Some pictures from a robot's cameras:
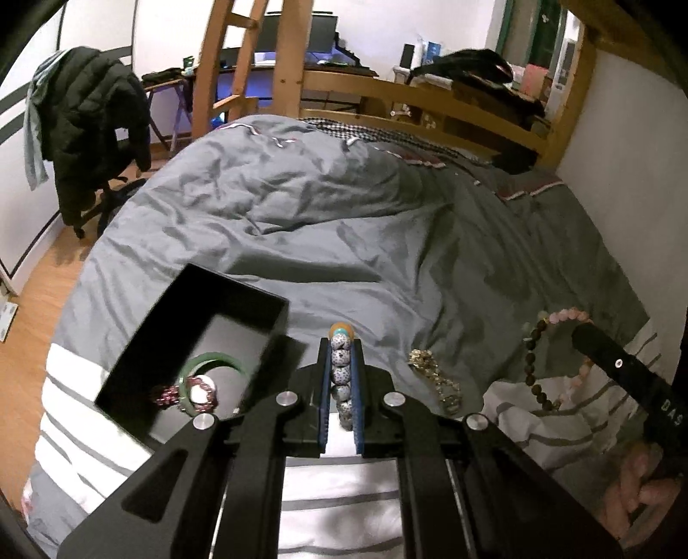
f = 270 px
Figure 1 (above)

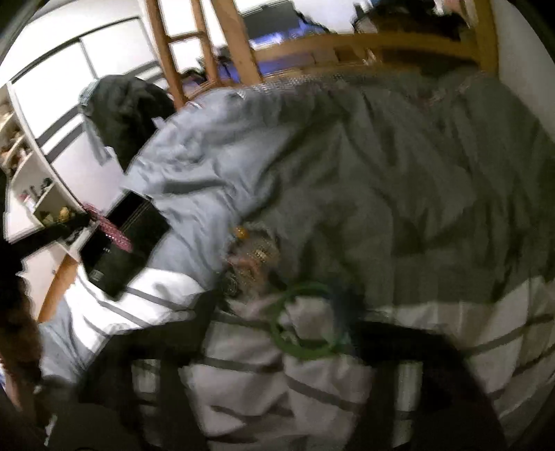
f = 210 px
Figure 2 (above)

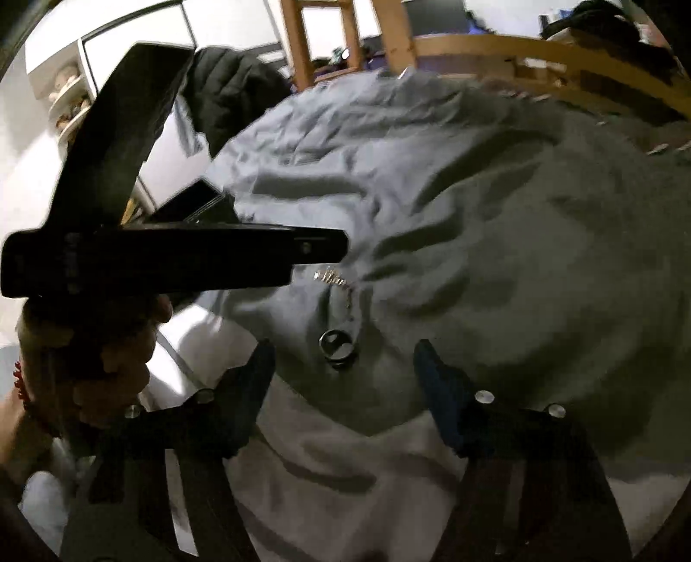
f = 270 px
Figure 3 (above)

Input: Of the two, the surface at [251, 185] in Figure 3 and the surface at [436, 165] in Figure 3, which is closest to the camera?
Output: the surface at [436, 165] in Figure 3
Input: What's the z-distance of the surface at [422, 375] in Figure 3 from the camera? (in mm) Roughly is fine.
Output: ~106 millimetres
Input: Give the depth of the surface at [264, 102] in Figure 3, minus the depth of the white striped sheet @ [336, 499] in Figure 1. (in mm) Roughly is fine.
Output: 872 millimetres
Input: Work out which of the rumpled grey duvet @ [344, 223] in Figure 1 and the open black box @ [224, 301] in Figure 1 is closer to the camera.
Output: the open black box
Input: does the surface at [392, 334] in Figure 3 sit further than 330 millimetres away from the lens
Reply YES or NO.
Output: NO
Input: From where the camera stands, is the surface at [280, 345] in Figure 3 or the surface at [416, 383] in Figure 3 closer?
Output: the surface at [416, 383] in Figure 3
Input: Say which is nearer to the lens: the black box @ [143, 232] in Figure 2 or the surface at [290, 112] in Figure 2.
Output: the black box @ [143, 232] in Figure 2
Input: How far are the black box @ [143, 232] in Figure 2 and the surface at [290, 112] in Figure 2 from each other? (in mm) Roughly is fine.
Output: ~370 millimetres
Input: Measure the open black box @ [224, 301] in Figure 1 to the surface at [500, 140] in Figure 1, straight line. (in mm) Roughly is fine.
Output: ~1135 millimetres
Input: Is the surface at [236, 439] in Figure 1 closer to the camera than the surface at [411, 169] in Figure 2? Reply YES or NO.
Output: YES
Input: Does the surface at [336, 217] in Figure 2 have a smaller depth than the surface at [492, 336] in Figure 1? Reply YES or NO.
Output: YES
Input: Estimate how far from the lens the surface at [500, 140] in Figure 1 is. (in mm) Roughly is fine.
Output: ~822 millimetres
